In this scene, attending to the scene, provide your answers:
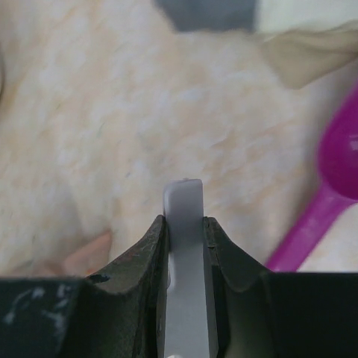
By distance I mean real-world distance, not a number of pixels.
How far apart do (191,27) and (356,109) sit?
152 mm

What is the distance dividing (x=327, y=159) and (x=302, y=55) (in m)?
0.080

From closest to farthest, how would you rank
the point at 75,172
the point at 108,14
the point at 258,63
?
1. the point at 258,63
2. the point at 108,14
3. the point at 75,172

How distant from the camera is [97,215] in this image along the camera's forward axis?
331 millimetres

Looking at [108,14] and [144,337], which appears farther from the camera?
[108,14]

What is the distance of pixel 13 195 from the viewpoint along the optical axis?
15.32 inches

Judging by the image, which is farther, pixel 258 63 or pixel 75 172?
pixel 75 172

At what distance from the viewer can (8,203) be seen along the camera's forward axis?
39.5 cm

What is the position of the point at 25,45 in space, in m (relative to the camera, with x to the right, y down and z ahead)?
(-0.181, -0.159, 0.357)

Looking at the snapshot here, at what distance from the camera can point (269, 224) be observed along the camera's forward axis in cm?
25.0

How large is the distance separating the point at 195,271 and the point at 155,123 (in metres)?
0.181

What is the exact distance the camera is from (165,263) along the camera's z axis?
0.442 ft

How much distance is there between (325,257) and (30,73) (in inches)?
14.77

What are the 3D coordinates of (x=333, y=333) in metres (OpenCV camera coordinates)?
(0.016, 0.016, 0.030)

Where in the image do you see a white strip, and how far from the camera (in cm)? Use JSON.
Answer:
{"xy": [183, 195], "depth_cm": 14.3}

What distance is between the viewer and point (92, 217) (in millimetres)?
335

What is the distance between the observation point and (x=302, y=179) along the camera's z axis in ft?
0.771

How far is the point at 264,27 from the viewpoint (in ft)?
0.669
